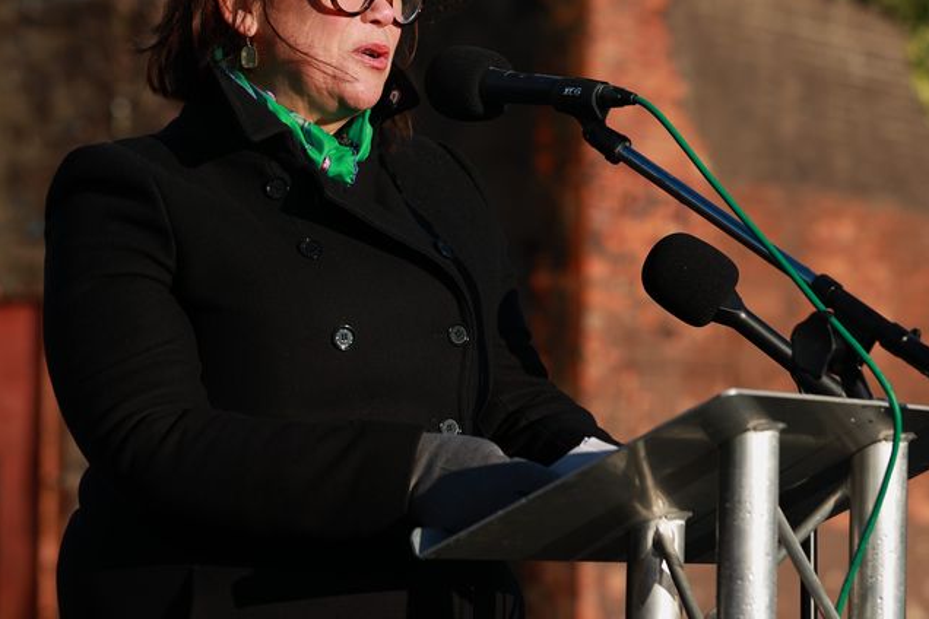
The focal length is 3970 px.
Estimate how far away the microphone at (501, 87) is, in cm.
659.8
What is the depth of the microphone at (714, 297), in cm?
592.6
